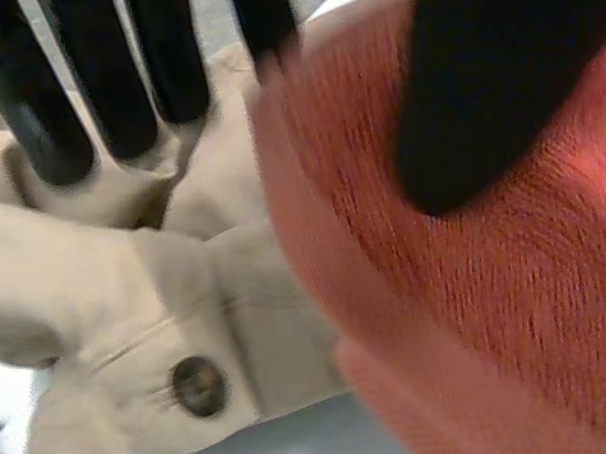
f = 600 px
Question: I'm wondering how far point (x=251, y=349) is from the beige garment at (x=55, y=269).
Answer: around 84 millimeters

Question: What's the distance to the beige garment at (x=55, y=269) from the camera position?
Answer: around 209 millimeters

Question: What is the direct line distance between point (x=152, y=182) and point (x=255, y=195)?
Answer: around 68 millimeters

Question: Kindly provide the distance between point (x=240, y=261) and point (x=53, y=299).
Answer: around 68 millimeters

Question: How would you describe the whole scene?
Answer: Black gripper fingers reach down from the top of a slightly blurry close-up view. Below them, a crumpled beige garment with a dark button lies on the left, and a reddish, textured fabric fills much of the right side. Bits of a pale grey surface show around the edges.

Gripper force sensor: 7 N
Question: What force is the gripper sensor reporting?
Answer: The gripper force sensor reports 7 N.

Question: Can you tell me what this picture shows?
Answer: It is a close-up of a beige garment with a button next to a reddish, textured piece of fabric, with black gripper fingers reaching in from the top.

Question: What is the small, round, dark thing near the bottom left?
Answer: A button

